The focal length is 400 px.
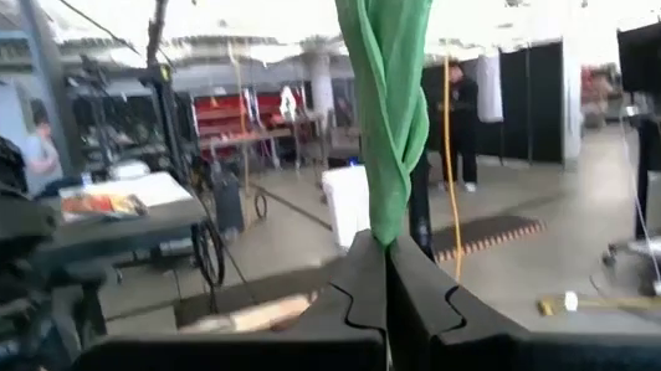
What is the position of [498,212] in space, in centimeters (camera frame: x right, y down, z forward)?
(161.8, 26.2, 379.4)

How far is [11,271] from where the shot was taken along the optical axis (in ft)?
1.02

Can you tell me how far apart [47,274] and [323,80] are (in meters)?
5.06

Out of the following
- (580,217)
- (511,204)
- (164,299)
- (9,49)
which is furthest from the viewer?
(9,49)

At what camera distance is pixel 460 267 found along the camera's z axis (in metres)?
2.77

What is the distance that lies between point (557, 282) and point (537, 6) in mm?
3722

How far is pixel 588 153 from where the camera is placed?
5.29 meters

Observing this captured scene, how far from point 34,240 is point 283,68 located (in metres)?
5.04

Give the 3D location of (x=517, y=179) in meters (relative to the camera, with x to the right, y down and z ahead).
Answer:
(2.361, -0.079, 4.970)

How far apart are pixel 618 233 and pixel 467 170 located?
1.84m

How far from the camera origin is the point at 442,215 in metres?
3.82

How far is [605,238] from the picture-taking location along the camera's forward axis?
2.96m

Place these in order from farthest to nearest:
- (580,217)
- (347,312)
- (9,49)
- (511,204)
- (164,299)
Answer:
(9,49) > (511,204) > (580,217) > (164,299) > (347,312)

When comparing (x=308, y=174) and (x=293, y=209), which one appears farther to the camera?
(x=308, y=174)

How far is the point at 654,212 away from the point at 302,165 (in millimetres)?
3738

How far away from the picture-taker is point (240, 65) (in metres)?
4.98

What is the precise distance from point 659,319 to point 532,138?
3.66 m

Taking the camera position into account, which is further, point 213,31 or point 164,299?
point 213,31

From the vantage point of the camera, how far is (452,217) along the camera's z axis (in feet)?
12.46

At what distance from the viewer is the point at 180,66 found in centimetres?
484.6

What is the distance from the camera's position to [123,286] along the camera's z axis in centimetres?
305.0

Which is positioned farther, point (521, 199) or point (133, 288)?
point (521, 199)

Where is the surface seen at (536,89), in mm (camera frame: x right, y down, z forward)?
(2627, -1223, 5005)
